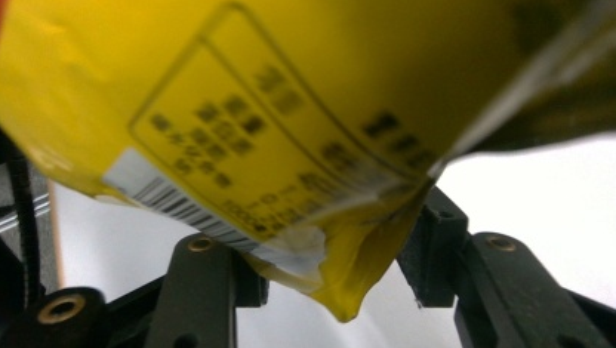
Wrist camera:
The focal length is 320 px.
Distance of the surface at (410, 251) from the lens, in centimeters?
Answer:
That's 8.5cm.
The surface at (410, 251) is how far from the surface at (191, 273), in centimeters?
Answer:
Estimated: 5.5cm.
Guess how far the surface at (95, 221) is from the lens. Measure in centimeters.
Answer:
It's about 18.1cm away.
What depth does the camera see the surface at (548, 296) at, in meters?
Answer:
0.056m.
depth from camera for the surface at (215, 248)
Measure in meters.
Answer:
The surface at (215, 248) sits about 0.070m away.
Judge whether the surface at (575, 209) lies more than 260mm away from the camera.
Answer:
no
